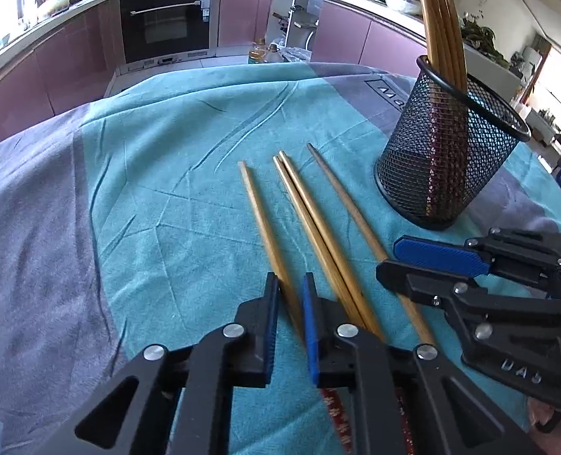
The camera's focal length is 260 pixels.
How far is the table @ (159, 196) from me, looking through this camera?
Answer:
14.9 centimeters
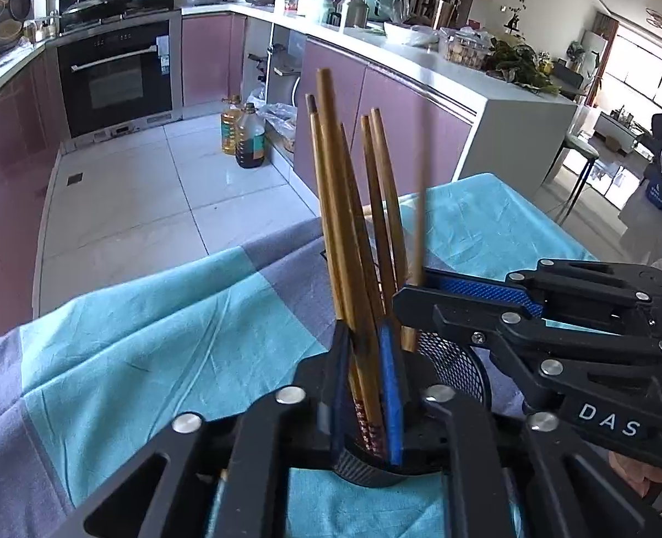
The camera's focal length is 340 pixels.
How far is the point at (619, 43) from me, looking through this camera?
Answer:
287.5 centimeters
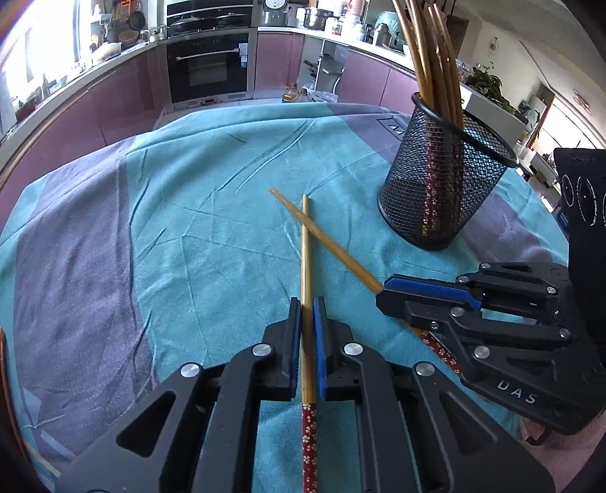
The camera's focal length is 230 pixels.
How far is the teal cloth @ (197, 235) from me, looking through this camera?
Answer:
14.7 centimeters
